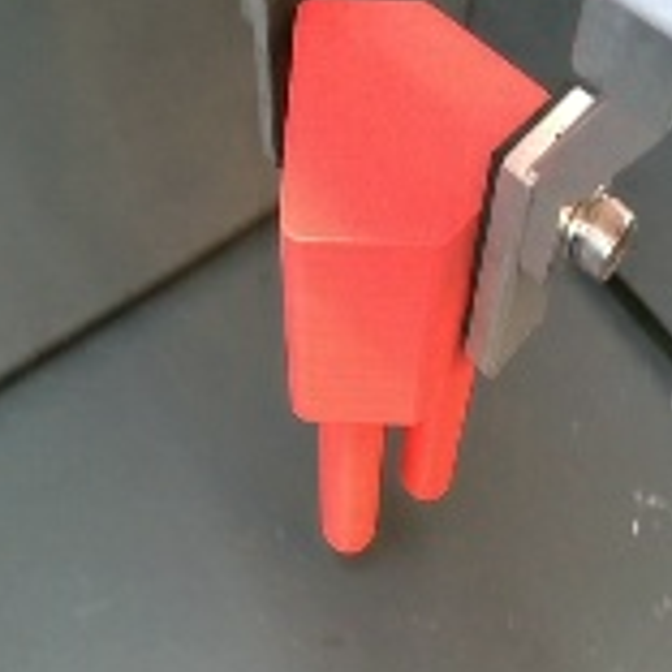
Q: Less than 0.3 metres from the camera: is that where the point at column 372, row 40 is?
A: Yes.
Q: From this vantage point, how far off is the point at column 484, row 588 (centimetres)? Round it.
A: Approx. 20 centimetres.
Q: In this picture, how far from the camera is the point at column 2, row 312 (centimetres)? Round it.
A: Approx. 23 centimetres.
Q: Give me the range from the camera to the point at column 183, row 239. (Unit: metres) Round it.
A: Approx. 0.25 metres.
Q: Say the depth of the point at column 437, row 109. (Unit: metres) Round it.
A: Approx. 0.13 metres.
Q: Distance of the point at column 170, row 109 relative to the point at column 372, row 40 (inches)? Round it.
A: Approx. 5 inches.
